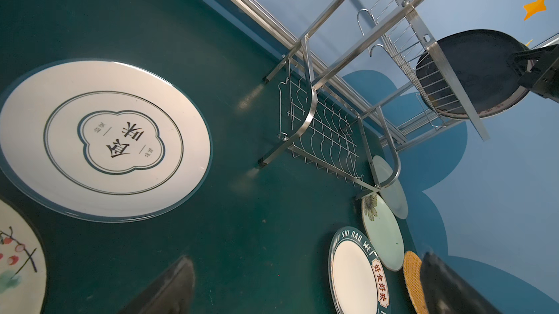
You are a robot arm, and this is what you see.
How far is the cream plate seen at (102, 144) laterally from where the fingertips are in centimetres?
23.1 cm left

Moving forward 30 cm along where it's aimed, does the hand stay short of the cream plate seen at (102, 144)? Return a boolean.
false

